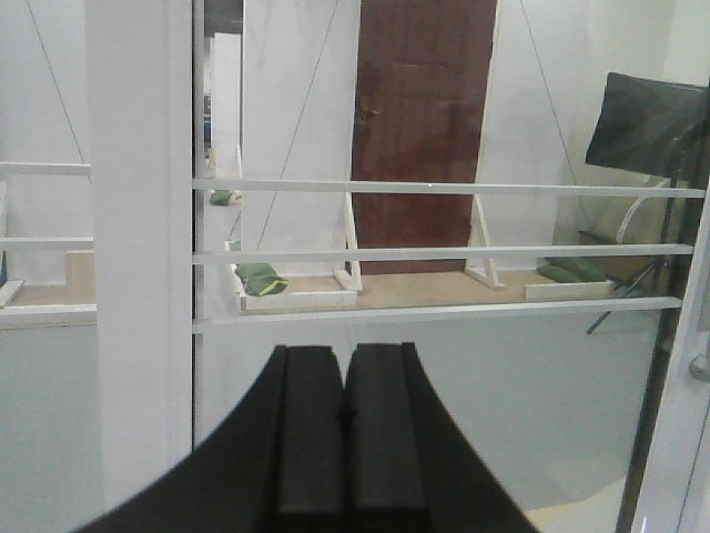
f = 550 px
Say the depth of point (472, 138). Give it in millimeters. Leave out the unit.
531

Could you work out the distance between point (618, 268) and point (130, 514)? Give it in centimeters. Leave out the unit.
65.7

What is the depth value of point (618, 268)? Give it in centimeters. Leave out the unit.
63.0

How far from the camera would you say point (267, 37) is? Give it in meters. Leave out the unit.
0.459

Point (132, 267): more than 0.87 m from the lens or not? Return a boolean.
False

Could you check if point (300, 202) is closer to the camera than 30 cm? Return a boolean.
False

